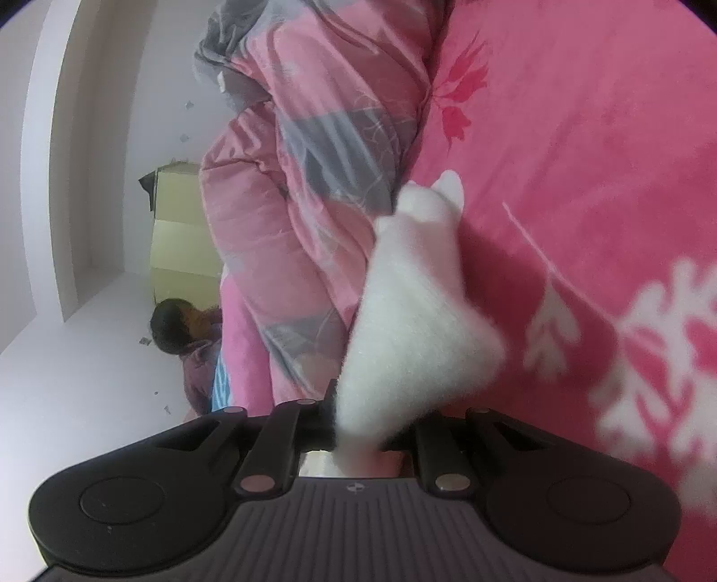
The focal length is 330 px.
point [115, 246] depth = 236 cm
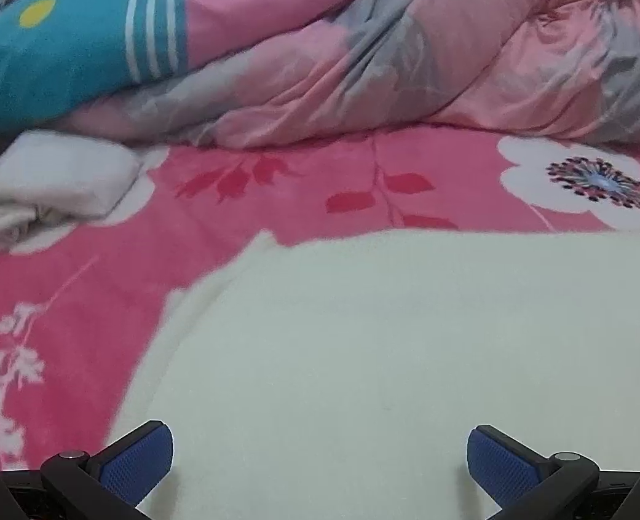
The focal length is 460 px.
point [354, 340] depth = 21 cm
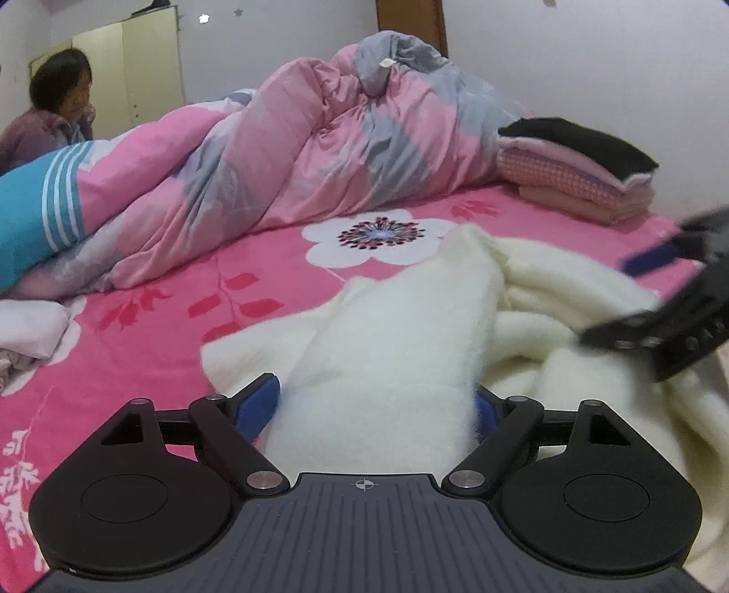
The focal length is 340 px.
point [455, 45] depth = 165 cm
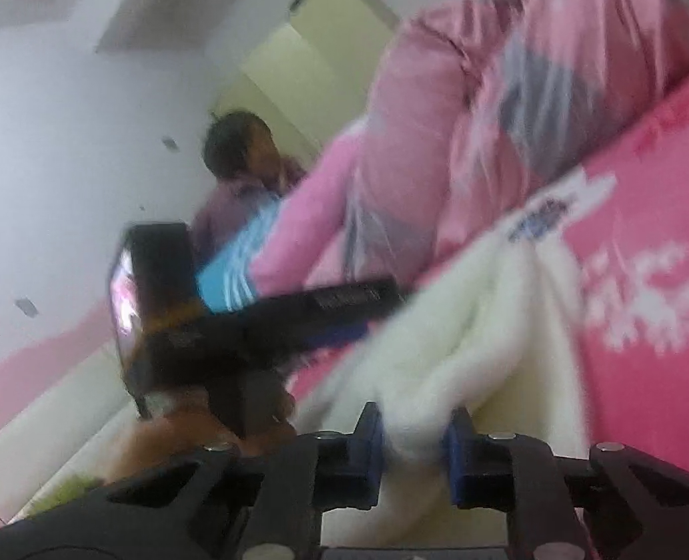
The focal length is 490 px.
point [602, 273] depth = 27 cm
